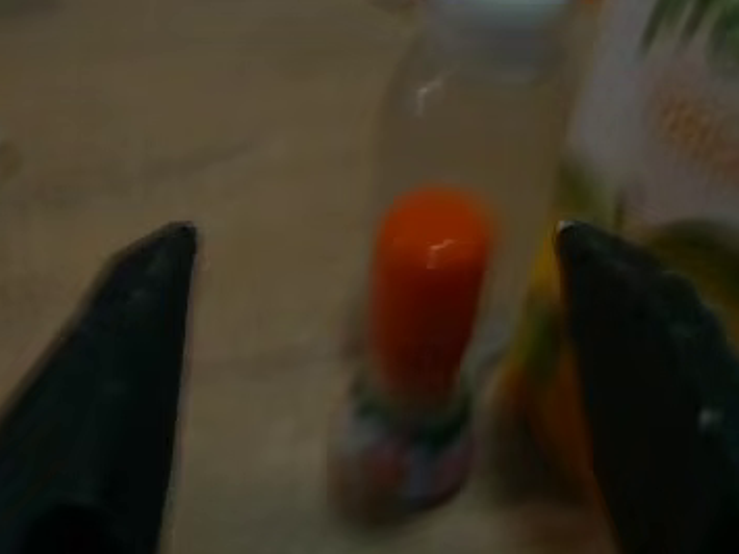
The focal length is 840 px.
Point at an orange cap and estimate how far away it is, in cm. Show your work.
Position in the image: (436, 238)
Edge pixels: (374, 283), (478, 304)
Size in the image = sqrt((478 - 374)^2 + (304 - 283)^2) = 106 px
Physical size: about 2.2 cm
Depth = focal length * physical size / size in the image = 840 * 2.2 / 106 = 17.4 cm
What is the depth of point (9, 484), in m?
0.066
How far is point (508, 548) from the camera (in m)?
0.219
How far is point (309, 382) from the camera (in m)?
0.258
